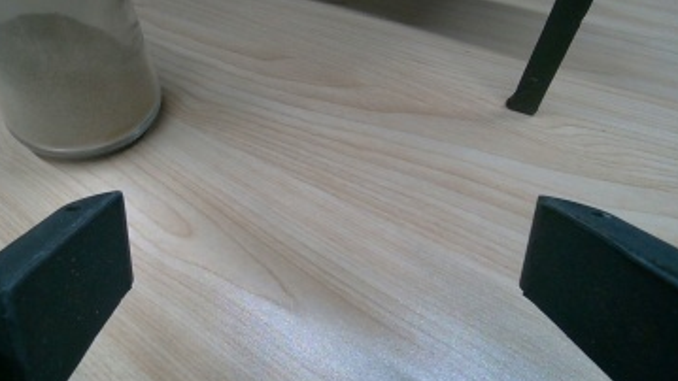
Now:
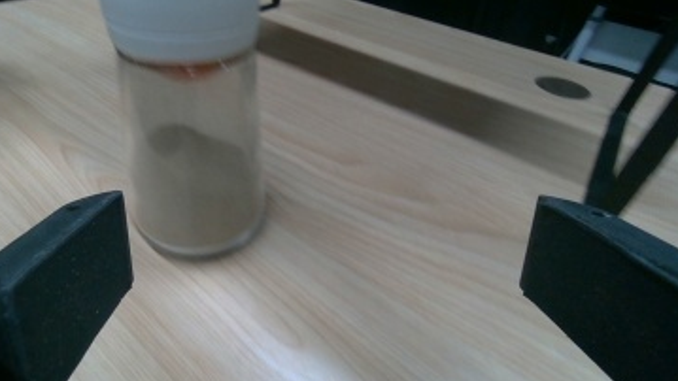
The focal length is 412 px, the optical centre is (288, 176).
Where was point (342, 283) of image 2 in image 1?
[245, 171]
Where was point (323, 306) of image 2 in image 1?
[221, 194]
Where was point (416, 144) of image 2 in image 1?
[347, 36]
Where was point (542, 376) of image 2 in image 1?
[460, 240]
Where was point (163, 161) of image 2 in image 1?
[7, 37]
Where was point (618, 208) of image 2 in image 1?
[552, 63]
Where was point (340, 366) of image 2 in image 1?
[232, 250]
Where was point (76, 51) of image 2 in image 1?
out of view
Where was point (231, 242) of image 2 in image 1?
[121, 139]
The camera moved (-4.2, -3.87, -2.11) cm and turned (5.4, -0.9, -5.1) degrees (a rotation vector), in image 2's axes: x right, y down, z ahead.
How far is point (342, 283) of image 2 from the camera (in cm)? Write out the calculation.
Same point in image 1: (245, 171)
Lens distortion: small
Corrected for the turn = (245, 171) rotated by (-5.4, 0.9, 5.1) degrees = (250, 206)
Shift in x = 250 - 342 = -92 px
Pixels from centre = 250 - 288 = -38 px
Depth = (focal length * move right - pixels from centre * move ahead) / shift = (412 * (-4.2) - (-38) * (-2.11)) / (-92) = (-1730.4 - 80.18) / (-92) = -1810.58 / (-92) = 19.7 cm
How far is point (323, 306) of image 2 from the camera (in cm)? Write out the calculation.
Same point in image 1: (221, 194)
Lens distortion: small
Corrected for the turn = (221, 194) rotated by (-5.4, 0.9, 5.1) degrees = (224, 227)
Shift in x = 224 - 323 = -99 px
Pixels from centre = 224 - 288 = -64 px
Depth = (focal length * move right - pixels from centre * move ahead) / shift = (412 * (-4.2) - (-64) * (-2.11)) / (-99) = (-1730.4 - 135.04) / (-99) = -1865.44 / (-99) = 18.8 cm
